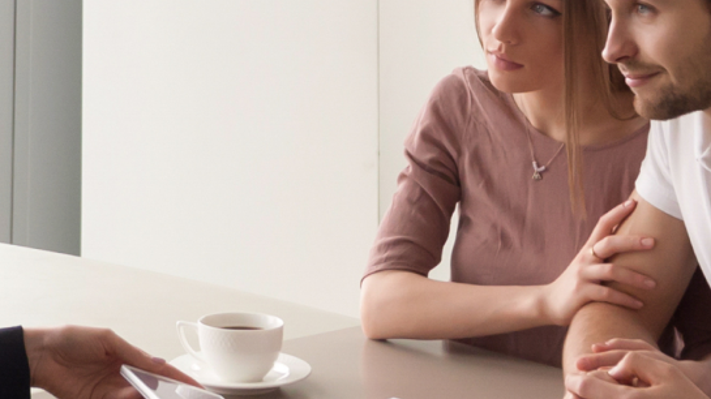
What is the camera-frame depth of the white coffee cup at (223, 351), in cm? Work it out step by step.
Edges: (181, 341), (282, 341)
Real size across the view ≈ 11.0 cm
Size in the image = 282 − 181 = 101 px
Focal length ≈ 1230 px
Depth = focal length × real size / size in the image = 1230 × 11.0 / 101 = 134.0 cm
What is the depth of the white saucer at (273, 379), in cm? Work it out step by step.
Edges: (175, 367), (310, 365)
Real size across the view ≈ 15.1 cm
Size in the image = √((310 − 175)² + (367 − 365)²) = 135 px
Depth = focal length × real size / size in the image = 1230 × 15.1 / 135 = 137.6 cm
